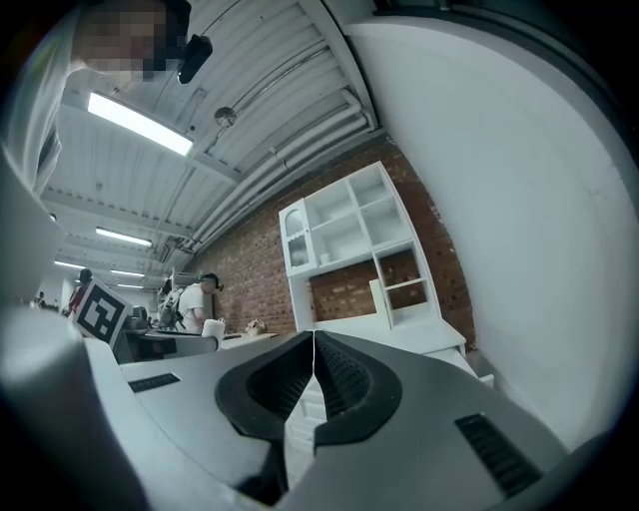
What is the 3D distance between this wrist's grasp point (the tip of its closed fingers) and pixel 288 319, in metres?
1.559

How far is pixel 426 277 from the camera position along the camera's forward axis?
29.64 inches

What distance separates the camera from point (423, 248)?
1.038 metres

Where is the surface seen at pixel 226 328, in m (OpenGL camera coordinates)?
(-1.451, -1.135, -2.012)

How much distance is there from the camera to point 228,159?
61.69 inches

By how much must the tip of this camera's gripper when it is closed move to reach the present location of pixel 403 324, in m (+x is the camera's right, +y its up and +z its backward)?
(0.522, -0.361, -0.689)

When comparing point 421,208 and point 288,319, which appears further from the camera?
point 288,319

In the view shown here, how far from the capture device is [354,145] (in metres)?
1.475

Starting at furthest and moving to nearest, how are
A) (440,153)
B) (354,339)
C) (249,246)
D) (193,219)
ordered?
(193,219) → (249,246) → (440,153) → (354,339)

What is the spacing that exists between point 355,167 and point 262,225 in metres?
1.365

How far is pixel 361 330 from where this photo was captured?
95.7cm

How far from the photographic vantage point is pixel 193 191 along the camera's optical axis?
5.917ft

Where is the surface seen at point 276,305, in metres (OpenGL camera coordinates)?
(-0.477, -0.553, -1.605)

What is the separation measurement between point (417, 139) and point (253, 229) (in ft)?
6.879

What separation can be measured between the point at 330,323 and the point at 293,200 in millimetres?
1428

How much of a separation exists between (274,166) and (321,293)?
153.3 centimetres

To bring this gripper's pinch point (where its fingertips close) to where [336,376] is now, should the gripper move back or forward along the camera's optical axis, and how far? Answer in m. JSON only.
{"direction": "back", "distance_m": 0.030}

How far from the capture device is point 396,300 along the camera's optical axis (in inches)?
41.89

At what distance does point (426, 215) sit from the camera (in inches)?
41.55

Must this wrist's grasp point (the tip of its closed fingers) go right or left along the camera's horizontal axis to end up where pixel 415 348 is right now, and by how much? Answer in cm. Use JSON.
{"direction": "right", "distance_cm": 37.3}

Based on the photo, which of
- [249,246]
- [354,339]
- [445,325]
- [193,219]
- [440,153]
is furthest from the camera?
[193,219]

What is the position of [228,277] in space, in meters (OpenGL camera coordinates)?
(-1.420, -0.337, -2.143)

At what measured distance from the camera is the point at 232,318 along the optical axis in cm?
196.2

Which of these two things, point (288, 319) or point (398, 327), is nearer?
point (398, 327)

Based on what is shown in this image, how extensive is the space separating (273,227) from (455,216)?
1.816 metres

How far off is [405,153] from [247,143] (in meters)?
1.754

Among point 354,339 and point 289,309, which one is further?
point 289,309
